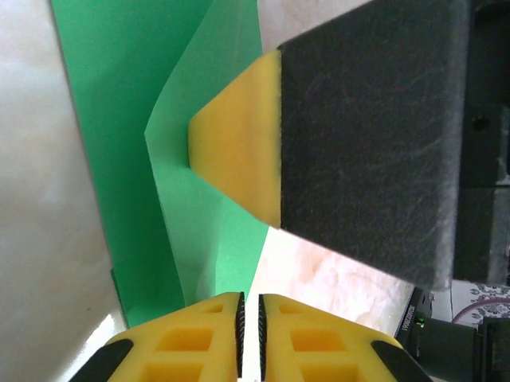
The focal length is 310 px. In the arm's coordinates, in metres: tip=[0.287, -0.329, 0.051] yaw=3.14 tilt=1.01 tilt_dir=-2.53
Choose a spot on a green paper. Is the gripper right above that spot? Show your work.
Green paper: at (224, 33)
Going straight down, the gripper lands at: (196, 294)
Error right in the picture ≈ 0.014 m
Error up in the picture ≈ 0.100 m
Picture right, in the arm's axes = (cos(yaw), sin(yaw)) = (cos(3.14), sin(3.14)) = (-1.000, 0.002)
Picture up, in the arm's axes = (-sin(yaw), cos(yaw)) = (-0.002, -1.000)
Move = error right * picture right + error up * picture up = 0.014 * (-1.000, 0.002) + 0.100 * (-0.002, -1.000) = (-0.014, -0.100) m
New position = tip + move = (0.287, -0.329) + (-0.014, -0.100) = (0.273, -0.429) m
Distance to move = sqrt((-0.014)^2 + (-0.100)^2) = 0.101 m
Lined up (within 0.02 m)? 0.101 >= 0.02, so no
